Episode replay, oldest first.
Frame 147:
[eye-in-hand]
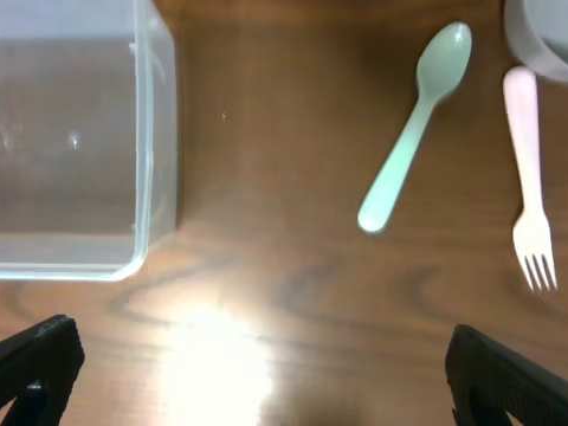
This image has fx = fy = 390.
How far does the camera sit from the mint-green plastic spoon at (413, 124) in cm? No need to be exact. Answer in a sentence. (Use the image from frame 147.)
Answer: It's roughly 29cm from the lens.
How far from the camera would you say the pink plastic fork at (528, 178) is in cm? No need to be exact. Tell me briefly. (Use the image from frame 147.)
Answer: Depth: 29cm.
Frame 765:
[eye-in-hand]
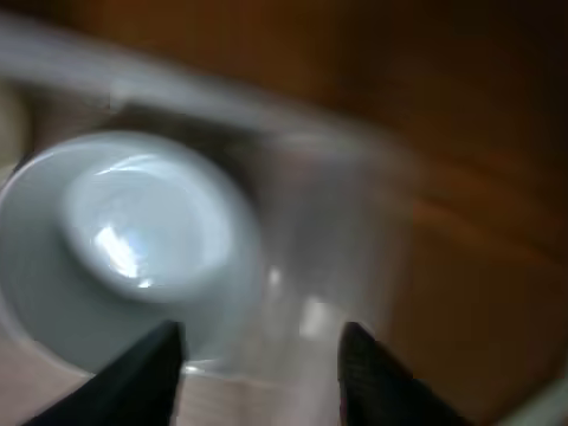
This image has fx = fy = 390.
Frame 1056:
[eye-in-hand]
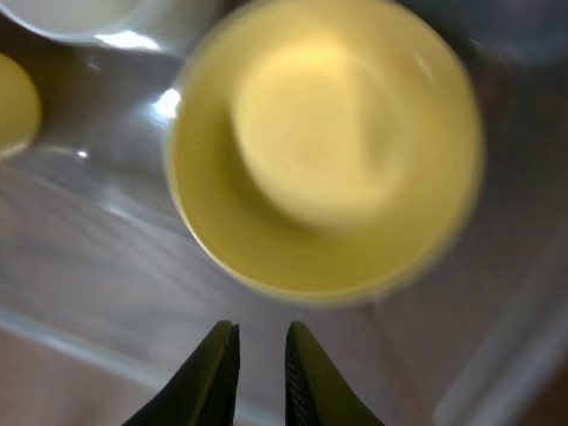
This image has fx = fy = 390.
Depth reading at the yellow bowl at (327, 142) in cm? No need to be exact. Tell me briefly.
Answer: 19cm.
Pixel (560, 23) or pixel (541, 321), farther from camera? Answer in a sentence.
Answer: The farther one is pixel (541, 321).
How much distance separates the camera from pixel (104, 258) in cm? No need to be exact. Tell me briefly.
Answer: Close to 23cm.
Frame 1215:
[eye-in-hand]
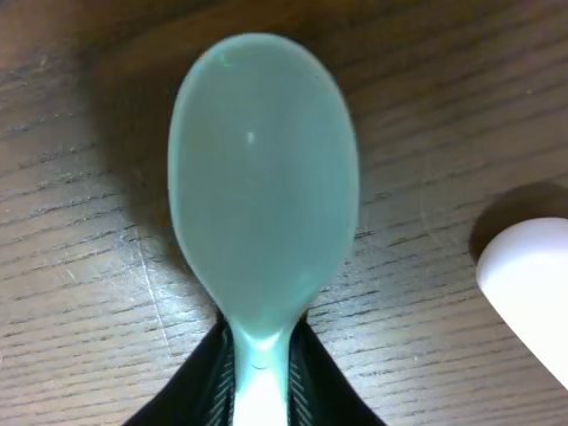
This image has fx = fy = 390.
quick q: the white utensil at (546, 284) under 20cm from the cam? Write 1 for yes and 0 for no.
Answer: 1
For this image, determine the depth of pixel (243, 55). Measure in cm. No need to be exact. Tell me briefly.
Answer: 6cm.
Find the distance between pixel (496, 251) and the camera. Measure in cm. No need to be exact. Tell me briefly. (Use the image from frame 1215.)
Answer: About 8cm.
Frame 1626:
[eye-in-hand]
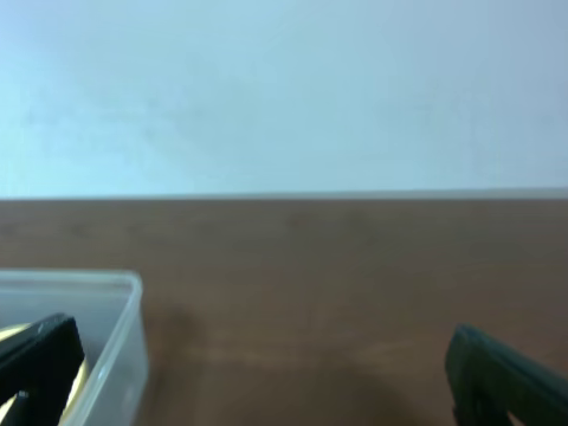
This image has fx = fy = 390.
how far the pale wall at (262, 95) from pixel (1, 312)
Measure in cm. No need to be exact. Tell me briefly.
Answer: Roughly 40cm.
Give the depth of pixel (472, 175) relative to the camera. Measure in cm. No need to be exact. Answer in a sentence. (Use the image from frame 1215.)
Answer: The depth is 7cm.
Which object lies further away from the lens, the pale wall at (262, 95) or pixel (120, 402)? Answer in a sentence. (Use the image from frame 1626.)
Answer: The farther one is the pale wall at (262, 95).
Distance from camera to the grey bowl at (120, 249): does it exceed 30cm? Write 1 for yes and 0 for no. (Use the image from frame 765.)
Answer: 0
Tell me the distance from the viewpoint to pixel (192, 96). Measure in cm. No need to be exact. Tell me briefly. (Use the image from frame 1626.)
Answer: Looks like 54cm.
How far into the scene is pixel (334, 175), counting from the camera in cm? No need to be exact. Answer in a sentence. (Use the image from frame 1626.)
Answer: Pixel (334, 175) sits about 61cm away.
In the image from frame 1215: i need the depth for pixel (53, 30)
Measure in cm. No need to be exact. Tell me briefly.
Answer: Depth: 6cm.
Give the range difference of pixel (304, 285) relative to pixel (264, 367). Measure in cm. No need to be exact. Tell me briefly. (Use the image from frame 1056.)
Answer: Approximately -7cm.
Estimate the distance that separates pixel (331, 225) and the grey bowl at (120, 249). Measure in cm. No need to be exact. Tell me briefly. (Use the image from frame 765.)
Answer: 13cm or so.
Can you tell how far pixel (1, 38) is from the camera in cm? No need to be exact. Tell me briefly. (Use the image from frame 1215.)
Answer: About 6cm from the camera.
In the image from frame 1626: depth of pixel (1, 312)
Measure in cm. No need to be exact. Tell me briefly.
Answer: Looks like 31cm.
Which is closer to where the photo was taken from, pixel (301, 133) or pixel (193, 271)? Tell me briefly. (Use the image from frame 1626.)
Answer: Pixel (193, 271), I think.
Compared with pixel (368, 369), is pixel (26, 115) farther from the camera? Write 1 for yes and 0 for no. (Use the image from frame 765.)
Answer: 1
